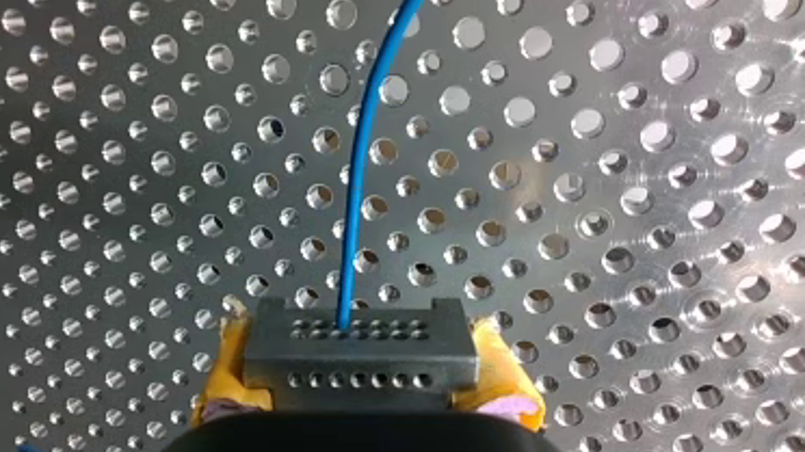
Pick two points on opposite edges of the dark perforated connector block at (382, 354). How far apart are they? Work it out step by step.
True size ~ 4.1 cm
Edges: (245, 354), (474, 354)
Apparent size = 474 - 245 = 229 px
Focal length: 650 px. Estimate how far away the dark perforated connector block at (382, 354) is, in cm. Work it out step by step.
Distance = focal length * true size / apparent size = 650 * 4.1 / 229 = 11.6 cm
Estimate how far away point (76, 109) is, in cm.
24.0
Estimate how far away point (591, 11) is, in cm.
18.7
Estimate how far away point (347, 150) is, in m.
0.219
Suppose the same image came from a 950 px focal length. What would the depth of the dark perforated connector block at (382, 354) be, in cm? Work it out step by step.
Distance = focal length * true size / apparent size = 950 * 4.1 / 229 = 17.0 cm
